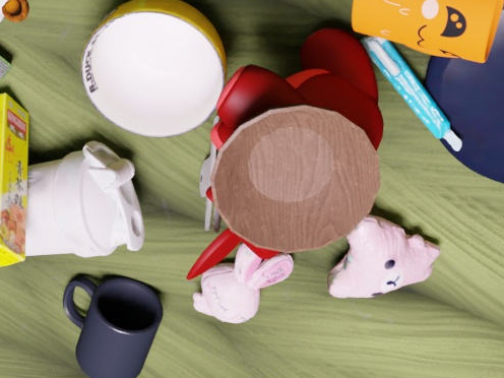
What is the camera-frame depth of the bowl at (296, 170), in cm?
65.4
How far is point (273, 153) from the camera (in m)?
0.69
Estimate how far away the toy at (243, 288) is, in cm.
88.8
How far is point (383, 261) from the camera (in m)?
0.82
